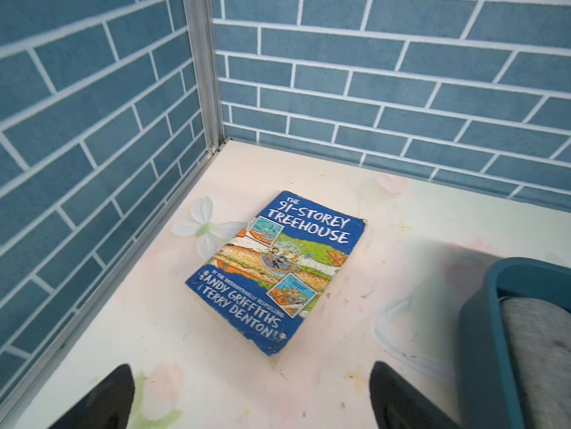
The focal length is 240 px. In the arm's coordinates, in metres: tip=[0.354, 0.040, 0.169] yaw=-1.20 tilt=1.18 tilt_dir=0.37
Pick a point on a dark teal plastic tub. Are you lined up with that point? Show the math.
Dark teal plastic tub: pixel (519, 276)
Spot straight below the gripper: (250, 414)
Offset right in the picture ≈ 0.261 m
Offset up in the picture ≈ 0.095 m
Picture right, in the arm's axes = (cos(yaw), sin(yaw)) = (cos(-1.20), sin(-1.20)) = (0.362, -0.932)
Picture up, in the arm's axes = (-sin(yaw), cos(yaw)) = (0.932, 0.362)
Move = offset right × picture right + offset up × picture up = 0.261 × (0.362, -0.932) + 0.095 × (0.932, 0.362) = (0.183, -0.209) m
New position = tip + move = (0.354, 0.040) + (0.183, -0.209) = (0.537, -0.169) m
Length of the move = √(0.183² + (-0.209)²) = 0.278 m
Lined up (within 0.02 m)? 0.278 ≥ 0.02, so no
